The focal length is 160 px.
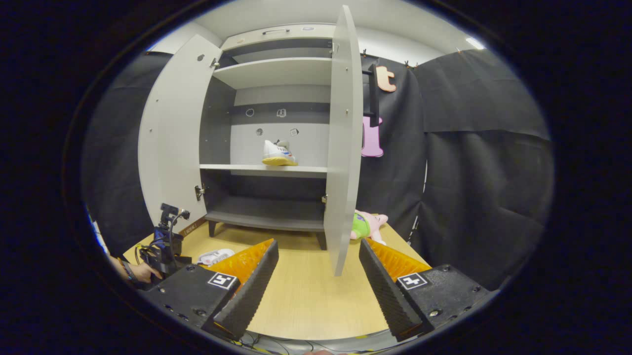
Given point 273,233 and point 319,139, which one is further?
point 319,139

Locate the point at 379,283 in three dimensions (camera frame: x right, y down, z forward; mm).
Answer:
(44, 81, 81)

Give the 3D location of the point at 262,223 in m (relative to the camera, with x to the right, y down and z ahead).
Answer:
(-0.176, 0.156, 0.479)

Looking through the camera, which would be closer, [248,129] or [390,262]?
[390,262]

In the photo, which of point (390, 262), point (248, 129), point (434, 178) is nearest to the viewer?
point (390, 262)

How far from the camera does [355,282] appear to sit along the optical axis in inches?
13.93

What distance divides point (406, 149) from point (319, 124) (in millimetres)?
665

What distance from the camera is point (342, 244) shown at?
25.2cm

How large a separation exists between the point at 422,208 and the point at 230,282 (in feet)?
4.323

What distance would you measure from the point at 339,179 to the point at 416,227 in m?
1.217

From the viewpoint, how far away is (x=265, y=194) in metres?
0.749

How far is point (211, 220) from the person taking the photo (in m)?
0.501

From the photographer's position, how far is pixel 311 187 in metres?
0.742

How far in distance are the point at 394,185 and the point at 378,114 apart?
35.97 inches

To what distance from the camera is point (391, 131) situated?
3.048ft

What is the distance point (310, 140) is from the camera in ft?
2.317

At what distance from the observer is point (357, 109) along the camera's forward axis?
20.0 centimetres

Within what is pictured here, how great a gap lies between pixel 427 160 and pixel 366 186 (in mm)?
531

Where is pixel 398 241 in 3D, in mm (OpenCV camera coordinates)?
(392, 331, 635)

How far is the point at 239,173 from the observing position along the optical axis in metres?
0.725

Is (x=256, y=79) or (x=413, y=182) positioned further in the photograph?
(x=413, y=182)

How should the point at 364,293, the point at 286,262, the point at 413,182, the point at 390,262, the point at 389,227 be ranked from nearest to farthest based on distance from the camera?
1. the point at 390,262
2. the point at 364,293
3. the point at 286,262
4. the point at 389,227
5. the point at 413,182

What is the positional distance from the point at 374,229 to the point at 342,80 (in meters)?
0.687
